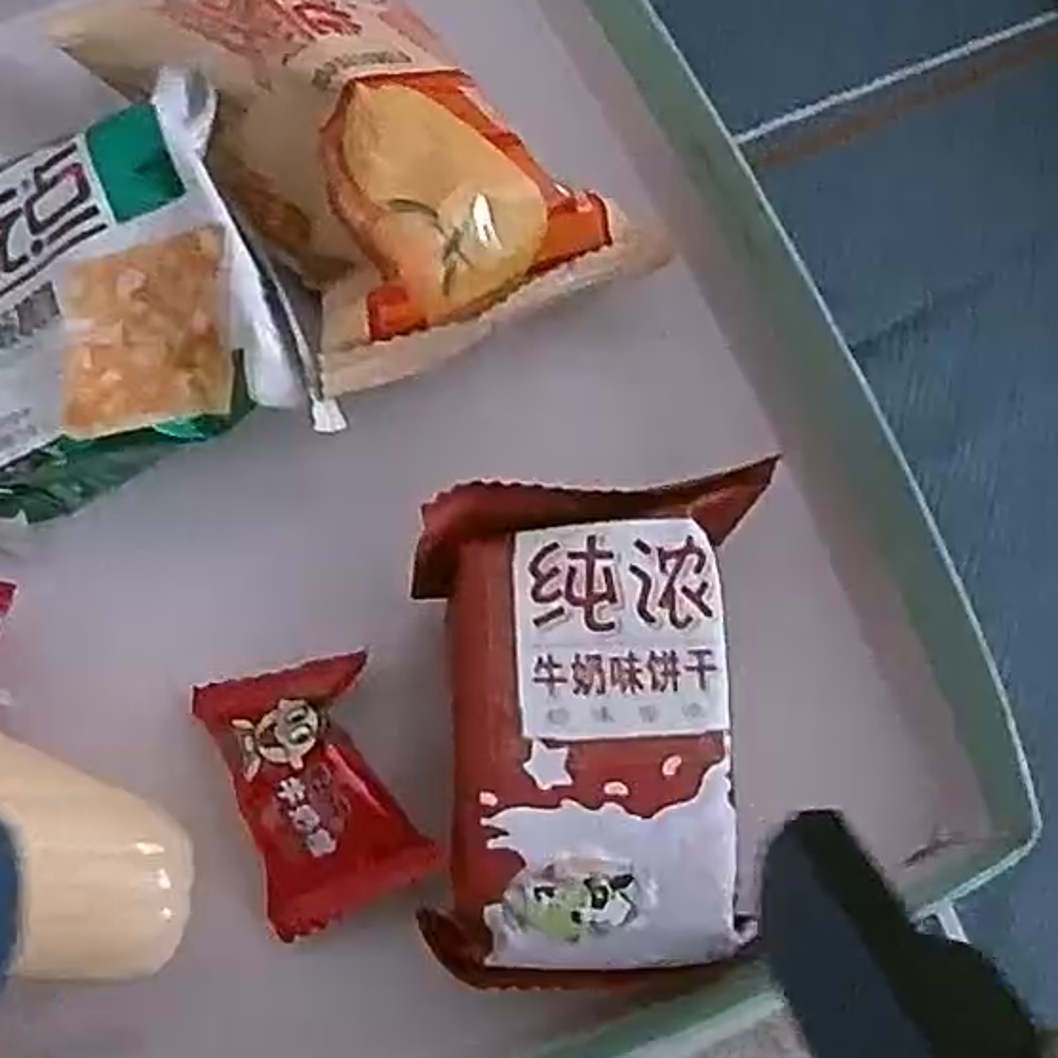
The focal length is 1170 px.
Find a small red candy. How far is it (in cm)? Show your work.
Location: (313, 800)
Endpoints: (275, 671), (363, 910)
Apparent size = √((363 - 275)² + (910 - 671)²) = 255 px
Physical size ≈ 3.9 cm
Depth = focal length · physical size / apparent size = 1170 · 3.9 / 255 = 17.9 cm
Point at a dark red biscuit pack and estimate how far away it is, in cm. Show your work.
Location: (598, 743)
Endpoints: (589, 491), (613, 975)
Apparent size = √((613 - 589)² + (975 - 491)²) = 485 px
Physical size ≈ 7.1 cm
Depth = focal length · physical size / apparent size = 1170 · 7.1 / 485 = 17.1 cm
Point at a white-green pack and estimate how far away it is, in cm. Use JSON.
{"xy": [75, 324], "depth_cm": 17.3}
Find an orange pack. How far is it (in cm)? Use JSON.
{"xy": [379, 153], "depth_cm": 17.3}
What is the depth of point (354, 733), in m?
0.19
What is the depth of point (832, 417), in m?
0.18
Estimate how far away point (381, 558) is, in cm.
19.5
